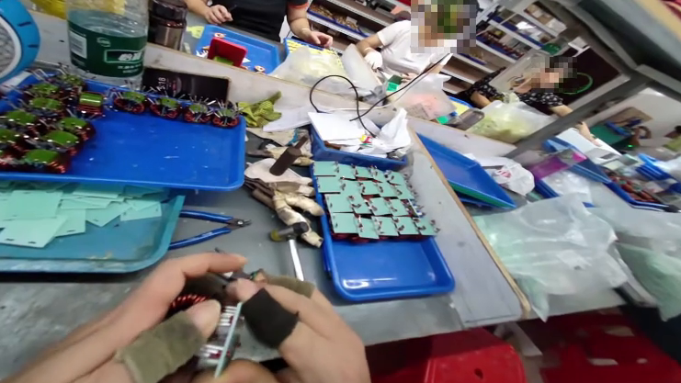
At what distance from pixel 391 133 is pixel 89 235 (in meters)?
0.634

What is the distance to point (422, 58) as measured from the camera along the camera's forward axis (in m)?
1.367

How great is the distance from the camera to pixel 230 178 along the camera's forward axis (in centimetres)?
45.5

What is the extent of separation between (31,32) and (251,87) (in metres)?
0.358

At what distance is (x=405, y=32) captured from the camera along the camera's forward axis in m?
1.225

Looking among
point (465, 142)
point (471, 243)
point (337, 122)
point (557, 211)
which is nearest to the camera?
point (471, 243)

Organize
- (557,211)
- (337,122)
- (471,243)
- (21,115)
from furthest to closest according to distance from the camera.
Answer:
(557,211) → (337,122) → (471,243) → (21,115)

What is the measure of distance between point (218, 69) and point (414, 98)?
1.816 feet

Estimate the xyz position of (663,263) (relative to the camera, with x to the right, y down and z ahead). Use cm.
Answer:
(96.0, 26.7, 102.6)

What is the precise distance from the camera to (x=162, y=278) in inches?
7.31

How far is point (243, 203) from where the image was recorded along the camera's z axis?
505 millimetres

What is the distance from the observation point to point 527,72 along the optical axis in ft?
2.361

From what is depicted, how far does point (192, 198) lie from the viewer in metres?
0.471

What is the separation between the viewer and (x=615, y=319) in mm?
1614

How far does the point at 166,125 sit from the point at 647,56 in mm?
1198

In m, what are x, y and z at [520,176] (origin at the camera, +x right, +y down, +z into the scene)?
(0.595, -0.076, 1.022)

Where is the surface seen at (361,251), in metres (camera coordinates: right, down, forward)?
(0.036, 0.134, 0.562)

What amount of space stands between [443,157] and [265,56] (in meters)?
0.736

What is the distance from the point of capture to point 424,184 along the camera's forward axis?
0.686 m

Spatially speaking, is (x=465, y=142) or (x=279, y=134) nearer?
(x=279, y=134)

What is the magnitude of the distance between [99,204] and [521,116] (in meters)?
1.255

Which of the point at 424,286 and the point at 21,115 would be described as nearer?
the point at 21,115

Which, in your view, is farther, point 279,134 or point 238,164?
point 279,134
